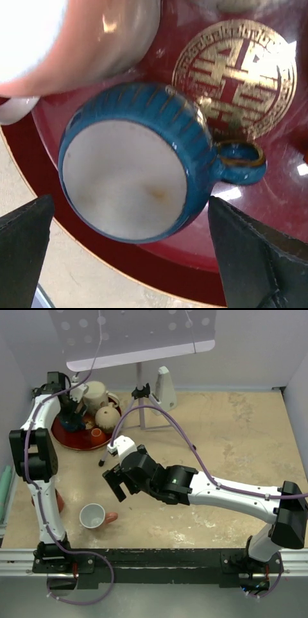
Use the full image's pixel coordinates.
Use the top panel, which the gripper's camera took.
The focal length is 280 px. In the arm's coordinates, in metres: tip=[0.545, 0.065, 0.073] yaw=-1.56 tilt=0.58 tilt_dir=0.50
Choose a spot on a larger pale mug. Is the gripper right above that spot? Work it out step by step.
Larger pale mug: pixel (29, 38)
Spot straight below the gripper: (130, 201)
Error right in the picture ≈ -0.016 m
Error up in the picture ≈ 0.078 m
Picture right, in the arm's axes = (cos(yaw), sin(yaw)) = (cos(-1.56), sin(-1.56)) = (0.011, -1.000)
Picture up, in the arm's axes = (-sin(yaw), cos(yaw)) = (1.000, 0.011)
Move = error right × picture right + error up × picture up = -0.016 × (0.011, -1.000) + 0.078 × (1.000, 0.011) = (0.078, 0.017) m
New position = tip + move = (0.545, 0.065) + (0.078, 0.017) = (0.623, 0.082) m
Distance to move = √(0.078² + 0.017²) = 0.080 m
Lined up (within 0.02 m)? 0.080 ≥ 0.02, so no
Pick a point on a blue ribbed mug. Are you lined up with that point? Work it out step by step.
Blue ribbed mug: pixel (132, 173)
Spot straight below the gripper: (130, 201)
Error right in the picture ≈ 0.007 m
Error up in the picture ≈ 0.024 m
Picture right, in the arm's axes = (cos(yaw), sin(yaw)) = (cos(-1.56), sin(-1.56)) = (0.011, -1.000)
Picture up, in the arm's axes = (-sin(yaw), cos(yaw)) = (1.000, 0.011)
Move = error right × picture right + error up × picture up = 0.007 × (0.011, -1.000) + 0.024 × (1.000, 0.011) = (0.024, -0.007) m
New position = tip + move = (0.545, 0.065) + (0.024, -0.007) = (0.569, 0.058) m
Distance to move = √(0.024² + (-0.007)²) = 0.025 m
Lined up (within 0.02 m)? 0.025 ≥ 0.02, so no
